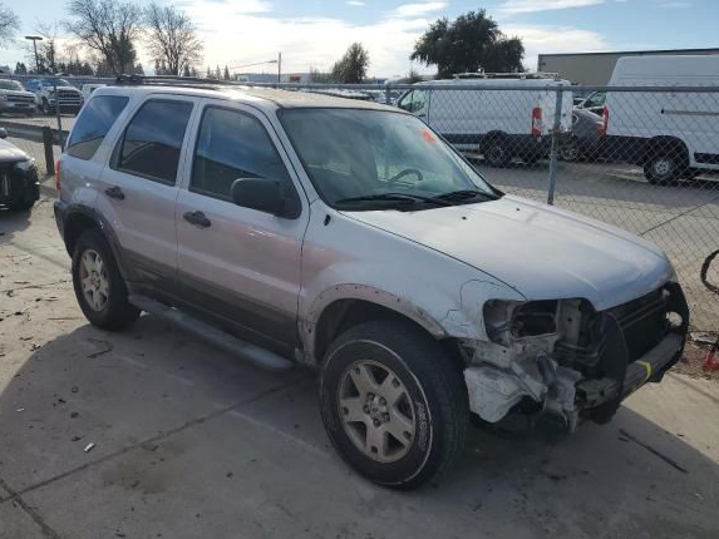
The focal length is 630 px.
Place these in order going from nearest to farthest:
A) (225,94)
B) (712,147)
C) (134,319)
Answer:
(225,94) < (134,319) < (712,147)

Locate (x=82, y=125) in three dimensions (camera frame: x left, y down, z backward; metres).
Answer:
(2.22, -1.15, -5.06)

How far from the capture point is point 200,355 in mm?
4634

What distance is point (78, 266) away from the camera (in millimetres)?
4993

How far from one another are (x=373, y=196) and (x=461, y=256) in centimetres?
81

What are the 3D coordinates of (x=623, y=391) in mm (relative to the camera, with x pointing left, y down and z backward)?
(-1189, 552, -2882)

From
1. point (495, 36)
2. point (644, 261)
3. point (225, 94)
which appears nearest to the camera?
point (644, 261)

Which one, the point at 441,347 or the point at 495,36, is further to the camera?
the point at 495,36

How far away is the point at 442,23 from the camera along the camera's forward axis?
52.4m

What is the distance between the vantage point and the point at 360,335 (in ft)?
9.99

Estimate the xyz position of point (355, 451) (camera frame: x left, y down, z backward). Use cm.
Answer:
(2, 91, -317)

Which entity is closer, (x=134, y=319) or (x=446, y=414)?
(x=446, y=414)

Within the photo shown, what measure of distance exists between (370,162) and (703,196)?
38.1 feet

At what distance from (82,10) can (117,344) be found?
229 feet

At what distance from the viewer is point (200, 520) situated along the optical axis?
9.33ft

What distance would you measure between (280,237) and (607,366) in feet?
5.66

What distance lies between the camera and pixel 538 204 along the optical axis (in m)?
4.07

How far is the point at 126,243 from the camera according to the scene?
4467 mm

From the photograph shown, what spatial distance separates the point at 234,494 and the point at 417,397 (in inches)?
39.8

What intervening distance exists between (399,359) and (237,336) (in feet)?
4.40

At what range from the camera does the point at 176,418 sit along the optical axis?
12.2ft

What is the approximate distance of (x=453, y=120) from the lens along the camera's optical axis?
16.4 metres

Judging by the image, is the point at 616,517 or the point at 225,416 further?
the point at 225,416
